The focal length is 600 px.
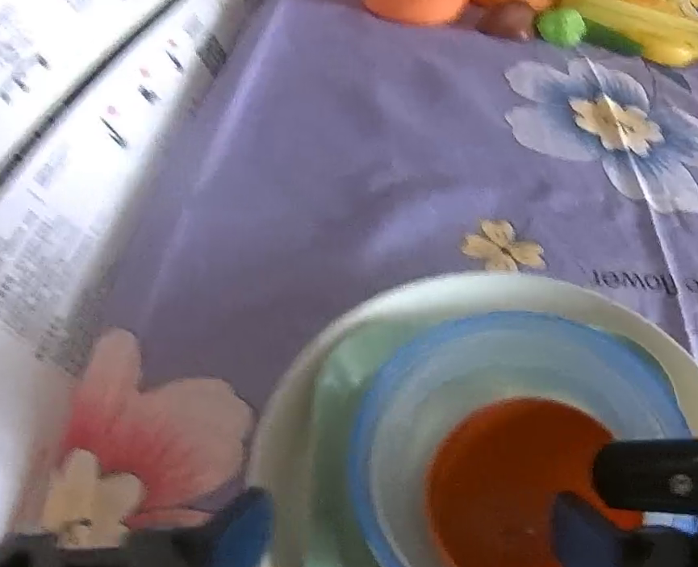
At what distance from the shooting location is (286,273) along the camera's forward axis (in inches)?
10.90

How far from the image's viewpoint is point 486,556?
148 mm

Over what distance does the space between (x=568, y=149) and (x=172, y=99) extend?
26.2 cm

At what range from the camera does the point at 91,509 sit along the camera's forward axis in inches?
8.16

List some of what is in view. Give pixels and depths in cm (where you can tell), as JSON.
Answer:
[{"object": "green ball", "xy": [559, 28], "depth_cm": 43.2}, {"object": "round white plate", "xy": [483, 286], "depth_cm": 24.6}, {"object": "clear blue-rimmed bowl", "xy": [400, 480]}, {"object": "green square plate", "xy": [339, 417]}]

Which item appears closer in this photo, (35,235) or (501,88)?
(35,235)

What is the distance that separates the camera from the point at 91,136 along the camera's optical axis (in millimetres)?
320

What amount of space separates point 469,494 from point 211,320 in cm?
14.5

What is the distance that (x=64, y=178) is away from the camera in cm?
29.7

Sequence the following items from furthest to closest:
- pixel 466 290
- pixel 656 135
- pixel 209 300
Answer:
pixel 656 135
pixel 209 300
pixel 466 290

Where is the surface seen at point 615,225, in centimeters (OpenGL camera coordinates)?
(14.4, 3.4, -30.4)

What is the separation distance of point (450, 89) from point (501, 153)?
7.3cm

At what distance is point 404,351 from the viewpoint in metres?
0.19

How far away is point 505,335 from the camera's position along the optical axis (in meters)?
0.19

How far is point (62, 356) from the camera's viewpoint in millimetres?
268

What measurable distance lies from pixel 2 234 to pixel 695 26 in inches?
21.34

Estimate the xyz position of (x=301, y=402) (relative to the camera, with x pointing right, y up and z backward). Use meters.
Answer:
(-0.017, -0.042, -0.213)

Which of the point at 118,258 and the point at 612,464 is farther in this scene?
the point at 118,258
